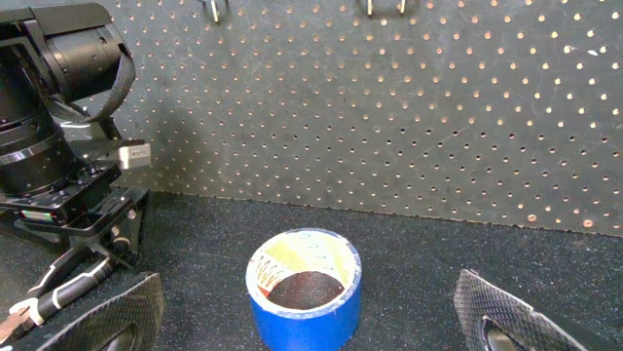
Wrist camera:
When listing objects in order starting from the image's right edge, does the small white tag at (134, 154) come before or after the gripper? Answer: After.
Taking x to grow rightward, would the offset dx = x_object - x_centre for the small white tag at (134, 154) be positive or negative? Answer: Negative.
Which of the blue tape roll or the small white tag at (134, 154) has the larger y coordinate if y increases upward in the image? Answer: The small white tag.
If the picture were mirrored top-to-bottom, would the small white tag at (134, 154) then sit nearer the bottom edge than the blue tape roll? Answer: Yes.
